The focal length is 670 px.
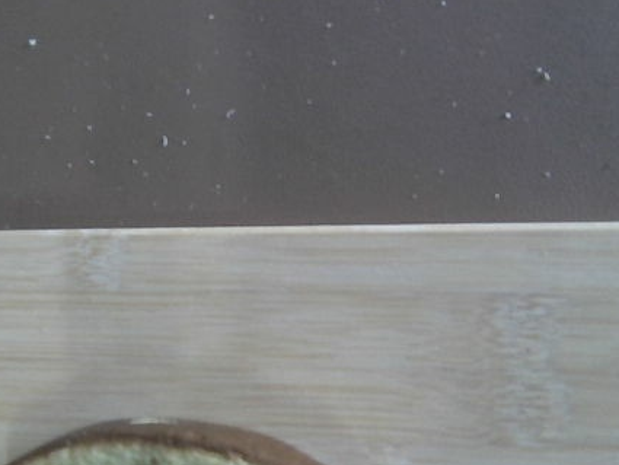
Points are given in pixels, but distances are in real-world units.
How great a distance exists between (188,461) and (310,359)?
0.041 metres

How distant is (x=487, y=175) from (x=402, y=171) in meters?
0.023

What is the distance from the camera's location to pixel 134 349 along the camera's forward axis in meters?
0.183

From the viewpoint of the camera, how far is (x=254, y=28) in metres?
0.196

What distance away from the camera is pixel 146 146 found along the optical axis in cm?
20.0

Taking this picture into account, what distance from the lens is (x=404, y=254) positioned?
17.4 cm

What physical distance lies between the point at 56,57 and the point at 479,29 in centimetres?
12.4

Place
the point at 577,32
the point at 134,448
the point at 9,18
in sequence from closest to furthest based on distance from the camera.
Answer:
the point at 134,448, the point at 577,32, the point at 9,18

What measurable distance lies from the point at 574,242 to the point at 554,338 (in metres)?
0.024

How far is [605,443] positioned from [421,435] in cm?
4.5

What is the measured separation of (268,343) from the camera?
0.587 ft

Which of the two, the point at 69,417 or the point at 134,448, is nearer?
the point at 134,448

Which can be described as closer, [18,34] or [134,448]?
[134,448]

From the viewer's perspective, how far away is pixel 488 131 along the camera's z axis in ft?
0.616

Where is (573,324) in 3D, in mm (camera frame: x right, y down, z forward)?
(65, 23, 169)

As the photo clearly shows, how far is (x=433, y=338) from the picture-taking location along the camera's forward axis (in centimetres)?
17.3

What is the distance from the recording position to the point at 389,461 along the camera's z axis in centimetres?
17.5

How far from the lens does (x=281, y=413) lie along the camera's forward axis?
0.179 m

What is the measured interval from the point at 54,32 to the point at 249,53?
6.1 centimetres

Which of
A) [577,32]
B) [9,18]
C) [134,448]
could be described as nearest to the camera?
[134,448]

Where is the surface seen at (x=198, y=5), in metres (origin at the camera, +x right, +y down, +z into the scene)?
(-0.032, -0.066, 0.198)

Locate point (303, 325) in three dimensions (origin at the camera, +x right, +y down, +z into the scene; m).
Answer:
(-0.002, 0.025, 0.178)
